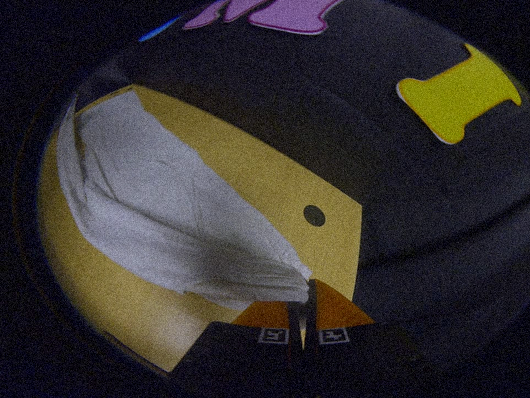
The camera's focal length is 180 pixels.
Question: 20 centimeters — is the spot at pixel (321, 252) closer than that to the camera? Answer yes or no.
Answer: no

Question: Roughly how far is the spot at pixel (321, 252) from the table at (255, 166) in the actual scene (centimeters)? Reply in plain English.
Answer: Just about 29.6 centimeters.

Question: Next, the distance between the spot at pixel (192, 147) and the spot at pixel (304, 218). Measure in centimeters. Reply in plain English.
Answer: They're about 35.0 centimeters apart.

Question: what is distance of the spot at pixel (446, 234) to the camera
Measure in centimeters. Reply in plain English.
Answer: The camera is 34.8 centimeters from the spot at pixel (446, 234).

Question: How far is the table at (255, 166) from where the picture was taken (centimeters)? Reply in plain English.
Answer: 46.3 centimeters or so.

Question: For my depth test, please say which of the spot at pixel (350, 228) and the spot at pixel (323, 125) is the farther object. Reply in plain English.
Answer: The spot at pixel (350, 228), by depth.

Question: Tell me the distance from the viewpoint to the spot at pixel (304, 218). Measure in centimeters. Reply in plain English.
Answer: About 42.7 centimeters from the camera.

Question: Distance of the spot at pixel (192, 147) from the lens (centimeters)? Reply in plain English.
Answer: 40.8 centimeters or so.

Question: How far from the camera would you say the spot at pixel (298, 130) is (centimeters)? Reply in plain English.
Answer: Roughly 41.4 centimeters from the viewpoint.

